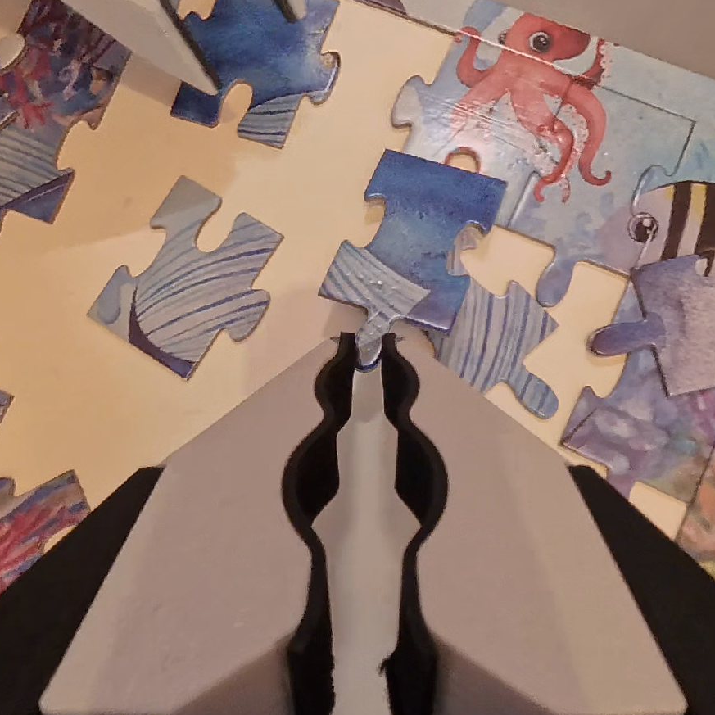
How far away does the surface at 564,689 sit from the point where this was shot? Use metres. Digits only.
0.063
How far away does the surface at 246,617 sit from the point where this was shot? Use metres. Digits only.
0.071
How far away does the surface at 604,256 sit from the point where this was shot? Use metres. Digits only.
0.173
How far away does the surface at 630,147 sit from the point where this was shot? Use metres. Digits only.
0.179
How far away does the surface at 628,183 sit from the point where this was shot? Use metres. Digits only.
0.177
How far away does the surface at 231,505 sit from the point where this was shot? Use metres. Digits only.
0.086
